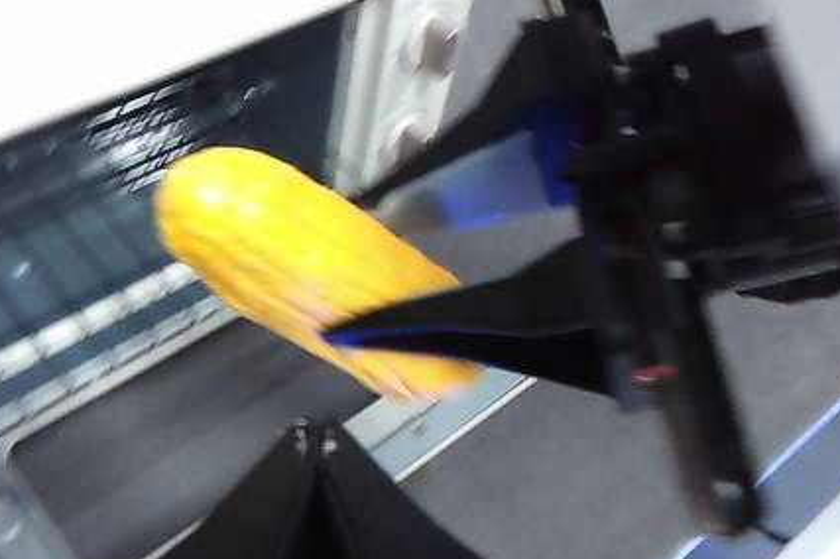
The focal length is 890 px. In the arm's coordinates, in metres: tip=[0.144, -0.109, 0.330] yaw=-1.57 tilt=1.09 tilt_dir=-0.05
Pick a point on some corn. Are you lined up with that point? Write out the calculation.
Corn: at (290, 254)
Going straight down, the gripper lands: below the image
Gap right in the image: about -0.002 m
Gap up in the image: about 0.116 m
Image right, in the arm's axes = (cos(yaw), sin(yaw)) = (cos(-1.57), sin(-1.57)) = (0.001, -1.000)
Image up, in the arm's axes = (-sin(yaw), cos(yaw)) = (1.000, 0.001)
Move = gap right * image right + gap up * image up = -0.002 * (0.001, -1.000) + 0.116 * (1.000, 0.001) = (0.116, 0.002) m
New position = tip + move = (0.144, -0.109) + (0.116, 0.002) = (0.260, -0.107) m
Distance to move = sqrt(0.116^2 + 0.002^2) = 0.116 m
Lined up (within 0.02 m)? 0.116 >= 0.02, so no
